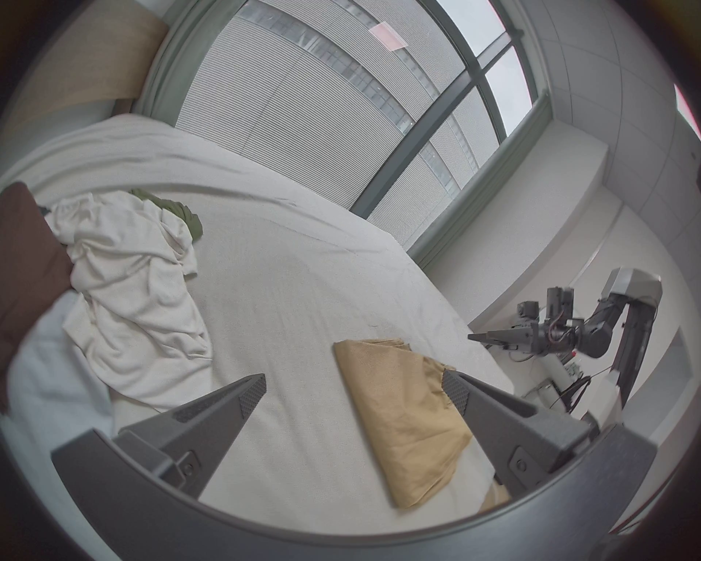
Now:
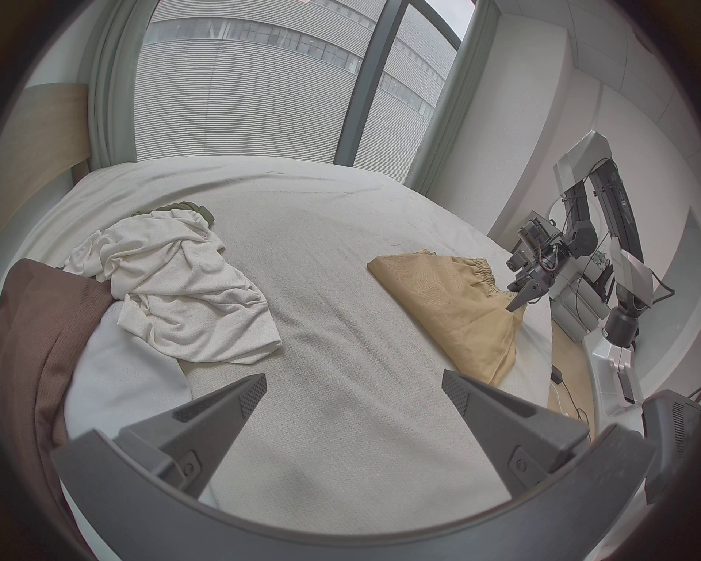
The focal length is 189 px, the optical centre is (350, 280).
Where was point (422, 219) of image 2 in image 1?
[411, 298]
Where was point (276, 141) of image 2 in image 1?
[306, 169]
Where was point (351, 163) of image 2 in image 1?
[366, 216]
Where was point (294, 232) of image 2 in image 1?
[275, 281]
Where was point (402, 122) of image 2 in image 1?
[425, 194]
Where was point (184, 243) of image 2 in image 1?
[153, 260]
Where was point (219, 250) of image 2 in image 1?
[189, 276]
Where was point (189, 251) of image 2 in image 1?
[154, 273]
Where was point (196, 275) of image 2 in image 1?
[150, 304]
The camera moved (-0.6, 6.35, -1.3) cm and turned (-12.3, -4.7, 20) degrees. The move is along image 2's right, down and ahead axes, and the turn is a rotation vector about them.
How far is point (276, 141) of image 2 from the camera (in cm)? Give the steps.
Same point in image 1: (306, 169)
Lens distortion: too large to triangulate
Depth by eye ≈ 98.5 cm
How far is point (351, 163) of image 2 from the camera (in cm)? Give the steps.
Same point in image 1: (366, 216)
Lens distortion: too large to triangulate
Depth by eye ≈ 128.3 cm
